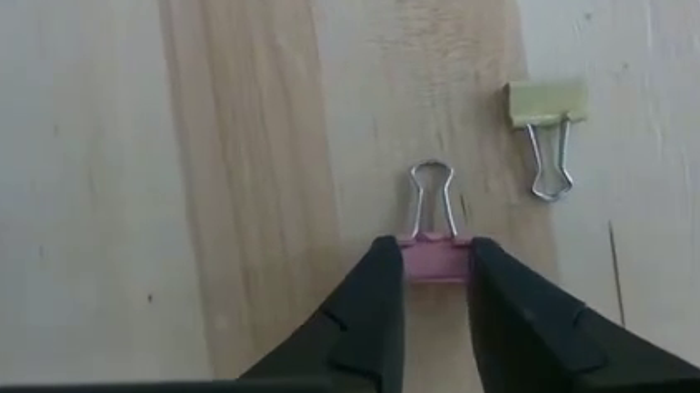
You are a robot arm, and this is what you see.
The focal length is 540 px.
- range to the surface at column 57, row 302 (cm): 11.2
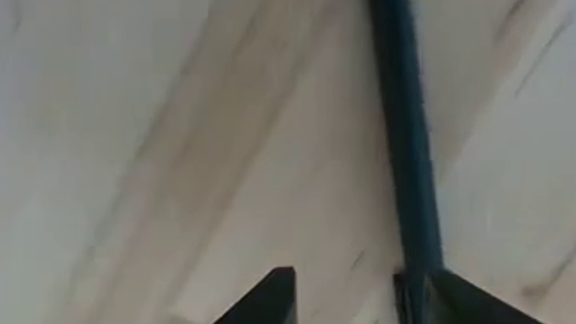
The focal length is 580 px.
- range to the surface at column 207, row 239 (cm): 14.4
